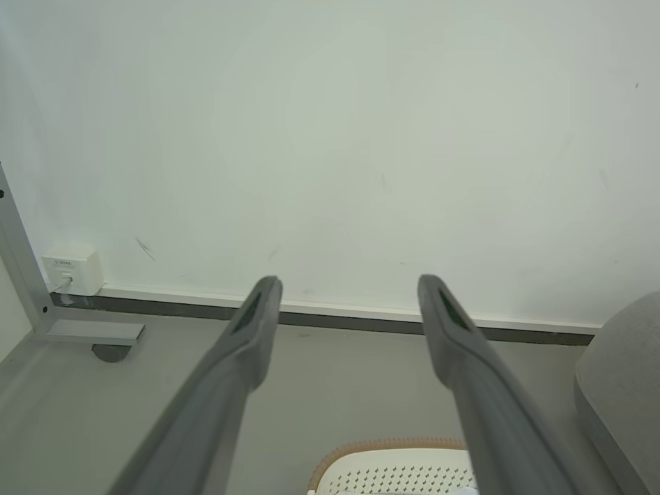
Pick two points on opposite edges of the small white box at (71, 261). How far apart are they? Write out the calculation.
Actual size: about 10.6 cm
Opposite edges: (68, 244), (78, 294)
Apparent size = sqrt((78 - 68)^2 + (294 - 244)^2) = 51 px
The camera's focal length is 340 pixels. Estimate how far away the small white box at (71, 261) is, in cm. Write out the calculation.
Depth = focal length * actual size / apparent size = 340 * 10.6 / 51 = 70.7 cm
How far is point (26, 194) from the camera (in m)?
0.638
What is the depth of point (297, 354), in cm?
75.5
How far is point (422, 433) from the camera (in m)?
0.629
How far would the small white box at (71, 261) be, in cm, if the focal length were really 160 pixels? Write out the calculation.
Depth = focal length * actual size / apparent size = 160 * 10.6 / 51 = 33.3 cm
